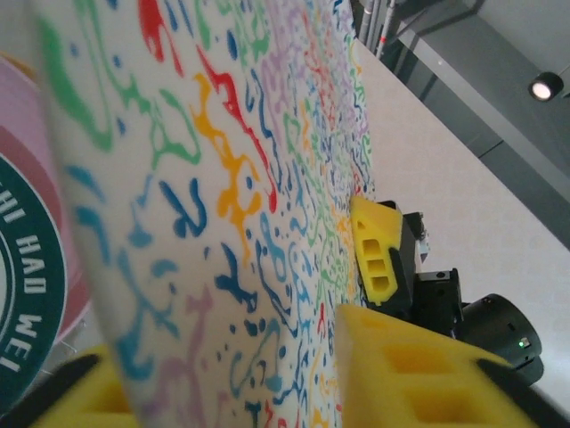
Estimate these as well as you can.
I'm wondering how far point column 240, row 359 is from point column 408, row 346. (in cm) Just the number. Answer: 3.3
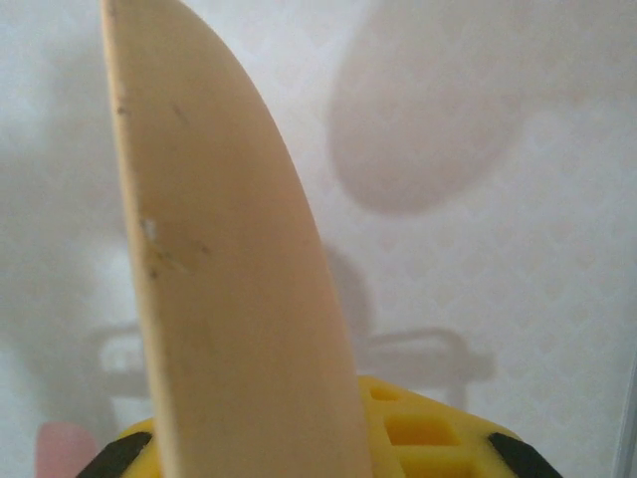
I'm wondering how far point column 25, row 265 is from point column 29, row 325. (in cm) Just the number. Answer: 7.9
